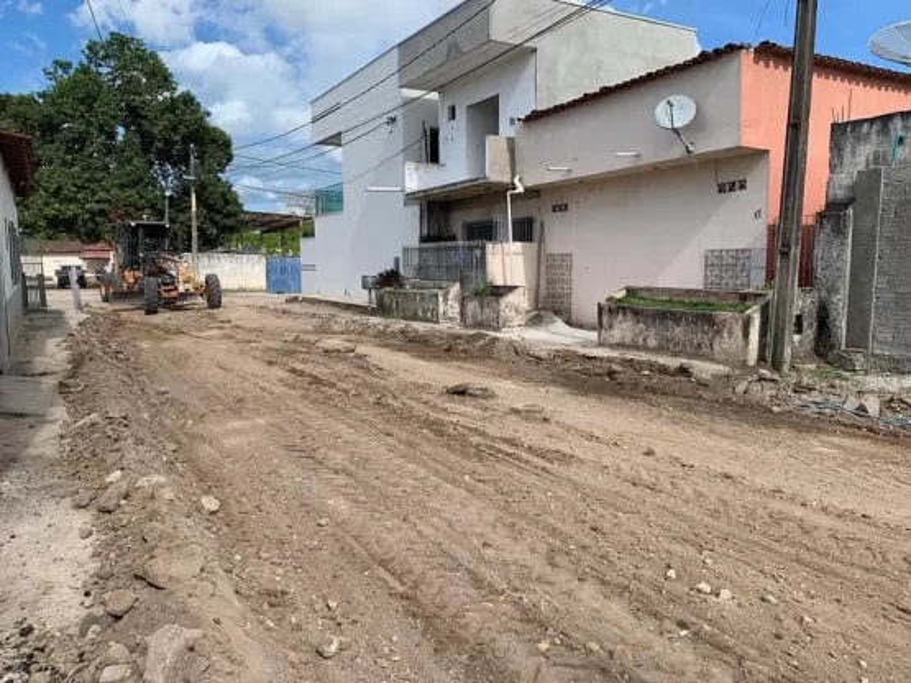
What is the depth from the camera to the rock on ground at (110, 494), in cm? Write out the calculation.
Opposite edges: (125, 481), (101, 512)
Real size across the view ≈ 29.0 cm
Size in the image = √((125 - 101)² + (512 - 481)²) = 39 px
Focal length ≈ 710 px
Depth = focal length · real size / size in the image = 710 · 29.0 / 39 = 527.9 cm
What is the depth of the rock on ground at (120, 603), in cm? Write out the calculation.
Opposite edges: (104, 601), (137, 601)
Real size across the view ≈ 16.8 cm
Size in the image = 137 - 104 = 33 px
Depth = focal length · real size / size in the image = 710 · 16.8 / 33 = 361.5 cm
